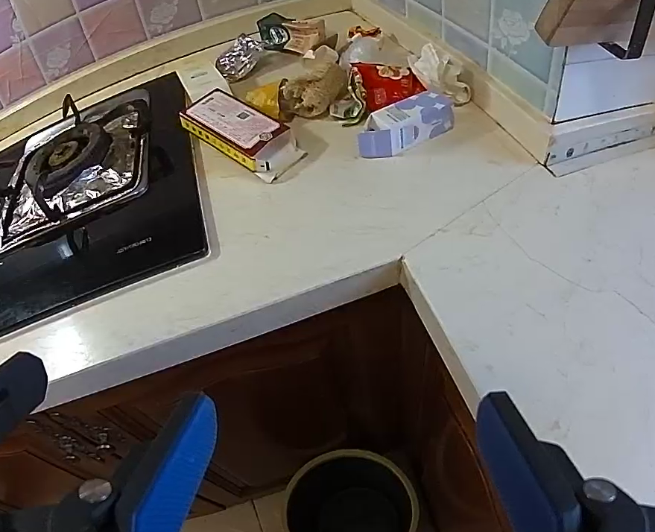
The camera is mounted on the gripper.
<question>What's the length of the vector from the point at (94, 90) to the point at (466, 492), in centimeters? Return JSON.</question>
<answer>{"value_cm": 83.2}</answer>
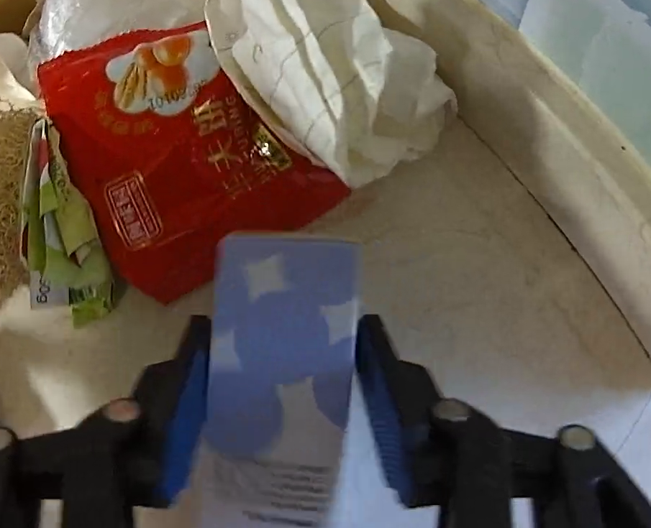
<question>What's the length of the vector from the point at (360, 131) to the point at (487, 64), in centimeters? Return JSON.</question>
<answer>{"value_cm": 5.7}</answer>
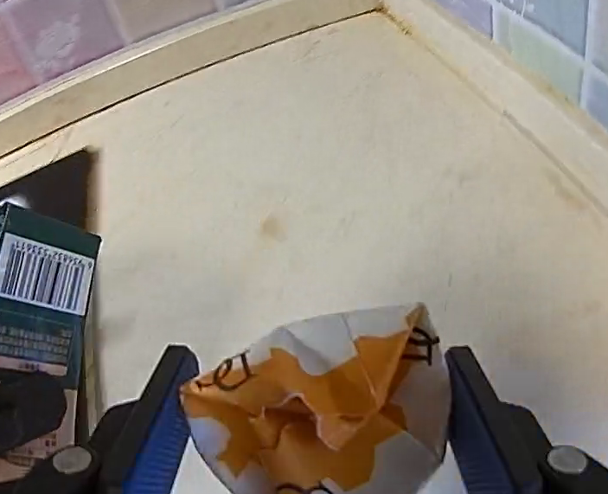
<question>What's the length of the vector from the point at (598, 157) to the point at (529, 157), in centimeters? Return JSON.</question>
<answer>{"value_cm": 6.2}</answer>
